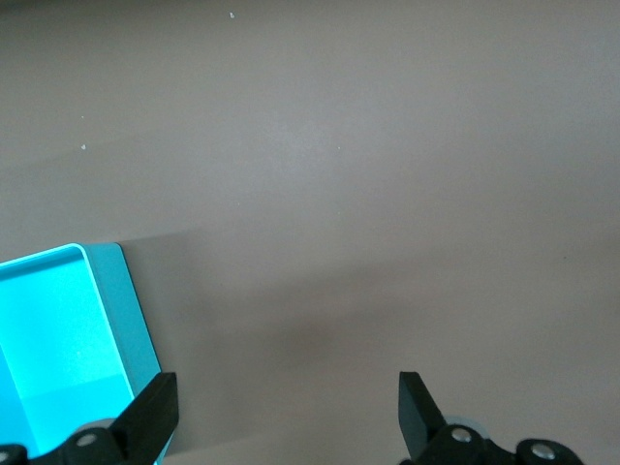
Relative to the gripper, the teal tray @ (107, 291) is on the left.
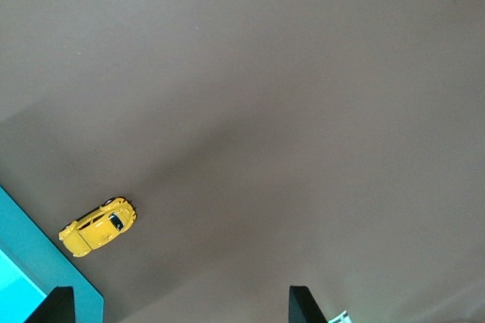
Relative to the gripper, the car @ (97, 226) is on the left.
